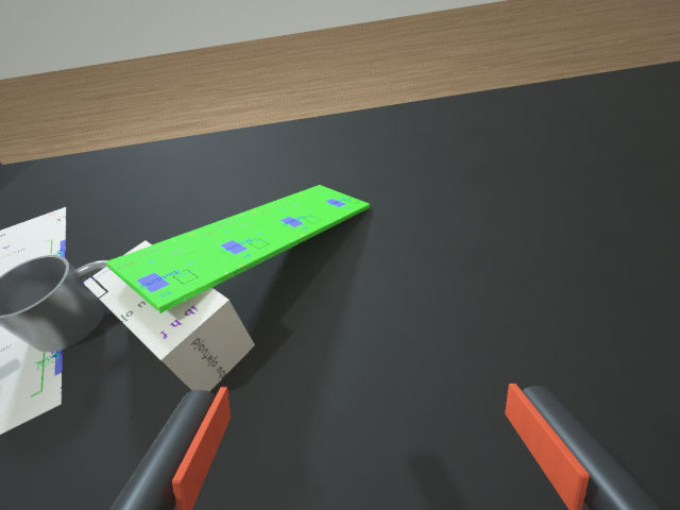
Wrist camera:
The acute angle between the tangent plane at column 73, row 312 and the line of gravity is 1°.
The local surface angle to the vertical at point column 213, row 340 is 0°.
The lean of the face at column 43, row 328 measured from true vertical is 1°.
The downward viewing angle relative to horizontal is 46°.
